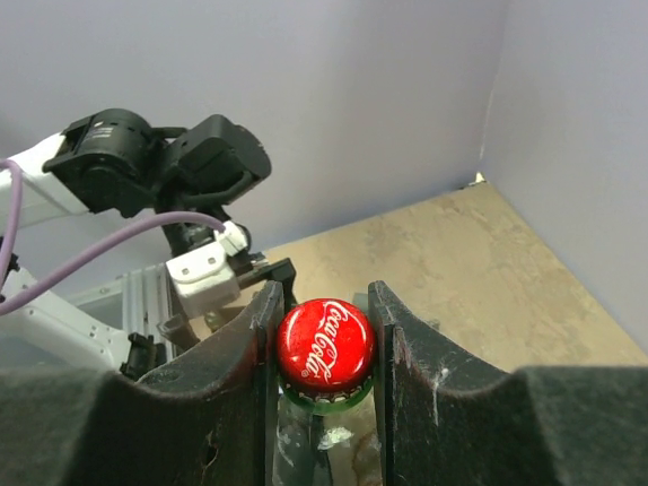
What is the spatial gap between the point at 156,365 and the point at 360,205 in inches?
20.89

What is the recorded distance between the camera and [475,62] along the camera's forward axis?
834 mm

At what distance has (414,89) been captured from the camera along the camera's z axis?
83.6 centimetres

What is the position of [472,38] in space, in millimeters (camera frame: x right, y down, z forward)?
(271, -372, 797)

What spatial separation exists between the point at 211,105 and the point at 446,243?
52.1 centimetres

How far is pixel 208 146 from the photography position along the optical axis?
372 millimetres

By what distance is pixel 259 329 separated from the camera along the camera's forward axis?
0.10m

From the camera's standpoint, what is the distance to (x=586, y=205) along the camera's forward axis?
0.74 meters

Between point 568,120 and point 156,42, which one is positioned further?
point 568,120

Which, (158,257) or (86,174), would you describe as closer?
(86,174)

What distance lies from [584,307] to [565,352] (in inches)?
3.99

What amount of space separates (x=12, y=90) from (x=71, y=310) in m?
0.33

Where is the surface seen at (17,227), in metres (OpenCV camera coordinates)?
(-0.271, -0.014, 0.392)

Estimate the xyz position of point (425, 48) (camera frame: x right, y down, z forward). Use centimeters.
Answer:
(18.0, -34.7, 78.1)

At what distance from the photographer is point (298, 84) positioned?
0.76 metres

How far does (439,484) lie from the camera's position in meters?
0.06

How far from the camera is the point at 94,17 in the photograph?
597 millimetres

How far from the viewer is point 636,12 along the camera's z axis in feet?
1.83

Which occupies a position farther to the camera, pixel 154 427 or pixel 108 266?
pixel 108 266

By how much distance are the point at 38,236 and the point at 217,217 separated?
0.58m

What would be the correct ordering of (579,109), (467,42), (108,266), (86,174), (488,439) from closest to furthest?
(488,439) → (86,174) → (579,109) → (467,42) → (108,266)

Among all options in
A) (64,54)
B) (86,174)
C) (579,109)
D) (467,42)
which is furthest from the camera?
(467,42)

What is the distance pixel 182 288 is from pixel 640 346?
0.74 metres
